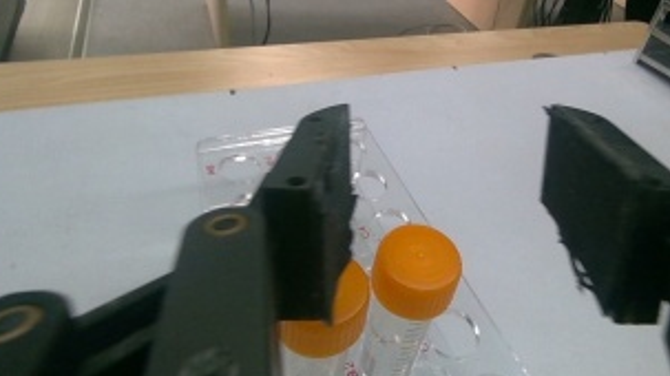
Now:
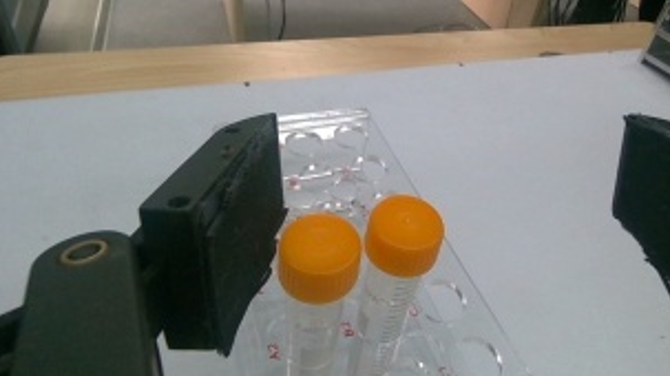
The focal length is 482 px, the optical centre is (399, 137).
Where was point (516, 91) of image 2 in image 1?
[512, 95]
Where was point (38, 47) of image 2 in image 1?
[14, 54]
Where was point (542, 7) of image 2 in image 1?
[529, 7]
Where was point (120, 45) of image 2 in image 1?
[100, 51]
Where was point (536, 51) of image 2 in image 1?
[529, 53]
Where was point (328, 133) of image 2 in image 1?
hidden
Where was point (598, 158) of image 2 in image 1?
hidden
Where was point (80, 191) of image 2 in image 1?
[53, 212]
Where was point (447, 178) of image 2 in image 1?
[446, 187]
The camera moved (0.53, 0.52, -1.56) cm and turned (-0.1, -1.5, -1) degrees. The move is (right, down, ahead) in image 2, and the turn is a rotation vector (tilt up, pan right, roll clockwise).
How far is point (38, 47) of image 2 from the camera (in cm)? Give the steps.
Match in image 1: (14, 54)
Lens distortion: small
Corrected for the turn = (14, 54) rotated by (0.1, 1.5, 1) degrees = (36, 48)
Disparity in x = 36 - 38 = -2 px, too small to triangulate
Depth ≈ 153.2 cm
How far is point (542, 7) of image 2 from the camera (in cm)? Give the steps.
Match in image 1: (529, 7)
Lens distortion: small
Corrected for the turn = (529, 7) rotated by (0.1, 1.5, 1) degrees = (545, 8)
Disparity in x = 545 - 542 = 3 px, too small to triangulate
Depth ≈ 188.2 cm
